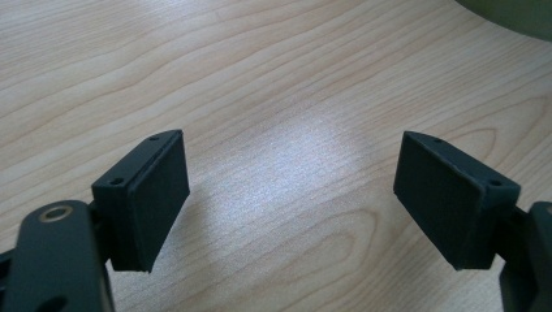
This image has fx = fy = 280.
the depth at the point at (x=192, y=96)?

about 0.136 m

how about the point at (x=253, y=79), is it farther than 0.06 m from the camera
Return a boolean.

true

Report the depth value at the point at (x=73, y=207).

about 0.067 m

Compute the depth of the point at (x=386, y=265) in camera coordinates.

about 0.104 m

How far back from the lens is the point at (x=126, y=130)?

about 0.126 m

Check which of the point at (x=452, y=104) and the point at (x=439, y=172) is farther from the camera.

the point at (x=452, y=104)

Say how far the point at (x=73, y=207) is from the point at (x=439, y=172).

about 0.095 m

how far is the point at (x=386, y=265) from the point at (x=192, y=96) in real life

about 0.111 m

